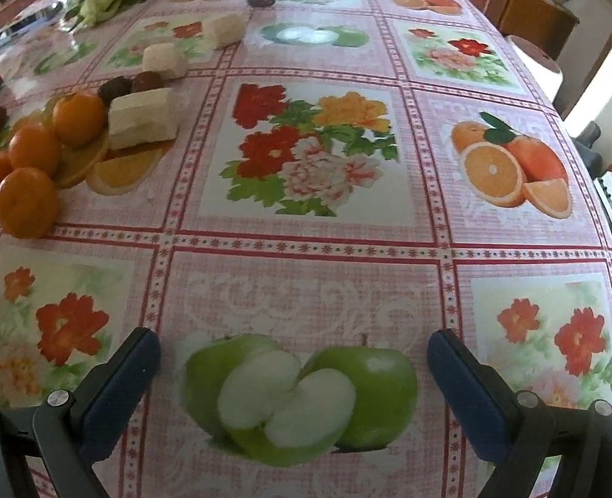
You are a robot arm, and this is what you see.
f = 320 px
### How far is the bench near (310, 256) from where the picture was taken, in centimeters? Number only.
13.0

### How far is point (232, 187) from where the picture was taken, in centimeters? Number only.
14.2

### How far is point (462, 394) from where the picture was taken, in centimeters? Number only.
8.2

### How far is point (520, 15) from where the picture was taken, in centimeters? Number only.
78.7

